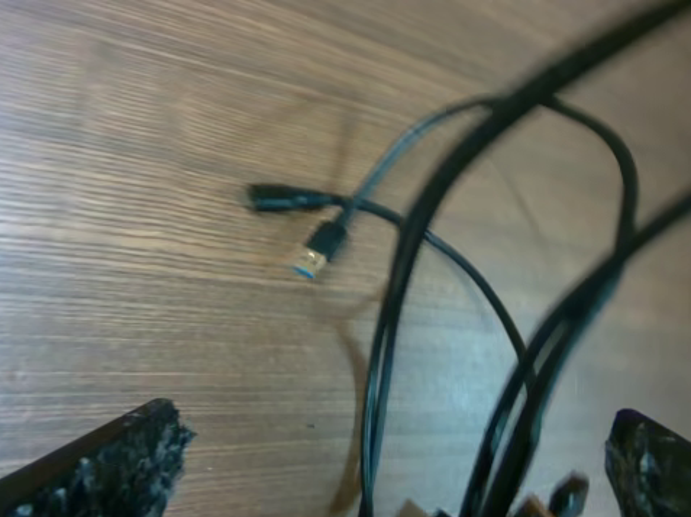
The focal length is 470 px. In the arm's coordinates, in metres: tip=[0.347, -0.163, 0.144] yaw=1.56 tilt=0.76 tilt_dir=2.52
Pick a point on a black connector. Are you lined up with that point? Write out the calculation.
Black connector: pixel (273, 197)
Spot straight below the gripper: (244, 366)
Offset right in the image ≈ 0.009 m
Offset up in the image ≈ 0.086 m
Image right, in the arm's axes = (cos(yaw), sin(yaw)) = (cos(1.56), sin(1.56)) = (0.011, 1.000)
Image up, in the arm's axes = (-sin(yaw), cos(yaw)) = (-1.000, 0.011)
Move = offset right × image right + offset up × image up = 0.009 × (0.011, 1.000) + 0.086 × (-1.000, 0.011) = (-0.086, 0.010) m
Target = tip + move = (0.347, -0.163) + (-0.086, 0.010) = (0.261, -0.153) m
Distance to move = √((-0.086)² + 0.010²) = 0.087 m
Lined up (within 0.02 m)? 0.087 ≥ 0.02, so no
